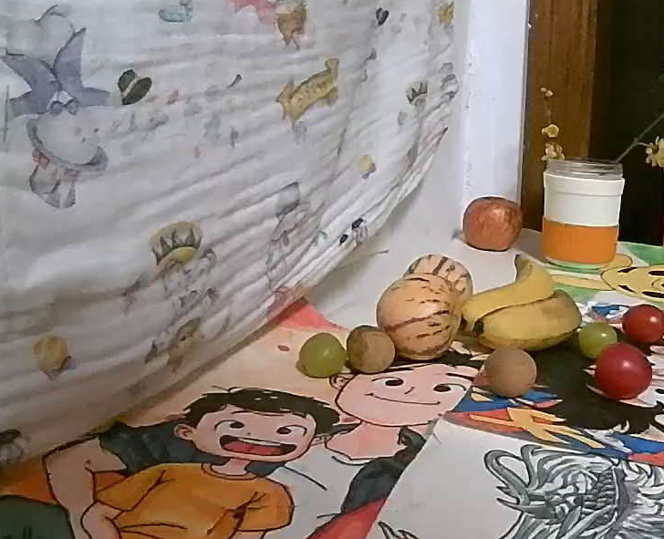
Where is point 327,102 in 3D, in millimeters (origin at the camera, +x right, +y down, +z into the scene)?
(-5, -103, 411)

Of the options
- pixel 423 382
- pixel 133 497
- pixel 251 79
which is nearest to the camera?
pixel 133 497

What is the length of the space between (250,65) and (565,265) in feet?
1.440

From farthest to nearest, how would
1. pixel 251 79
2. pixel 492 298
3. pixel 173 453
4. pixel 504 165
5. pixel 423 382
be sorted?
1. pixel 504 165
2. pixel 492 298
3. pixel 423 382
4. pixel 251 79
5. pixel 173 453

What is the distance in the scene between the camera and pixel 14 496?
241mm

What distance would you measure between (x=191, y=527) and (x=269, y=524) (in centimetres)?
3.0

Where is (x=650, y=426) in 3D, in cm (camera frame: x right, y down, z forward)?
(16.2, 7.8, 31.0)

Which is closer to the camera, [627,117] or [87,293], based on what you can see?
[87,293]

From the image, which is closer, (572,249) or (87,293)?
(87,293)

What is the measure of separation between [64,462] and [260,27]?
0.746ft

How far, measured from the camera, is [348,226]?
483 mm

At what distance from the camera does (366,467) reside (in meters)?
0.284

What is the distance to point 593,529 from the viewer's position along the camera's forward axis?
220mm

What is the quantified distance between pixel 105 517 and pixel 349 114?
29.9 cm

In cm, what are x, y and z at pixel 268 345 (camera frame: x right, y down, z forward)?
(-3.9, 4.5, 41.0)

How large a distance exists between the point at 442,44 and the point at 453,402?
0.380 meters

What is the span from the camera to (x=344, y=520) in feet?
0.783

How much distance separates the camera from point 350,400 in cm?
35.4

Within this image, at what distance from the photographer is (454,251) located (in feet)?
2.362

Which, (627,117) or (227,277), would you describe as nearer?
(227,277)

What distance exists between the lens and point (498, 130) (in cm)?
77.2

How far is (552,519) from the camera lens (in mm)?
227

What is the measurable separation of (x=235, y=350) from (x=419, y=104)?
263 millimetres
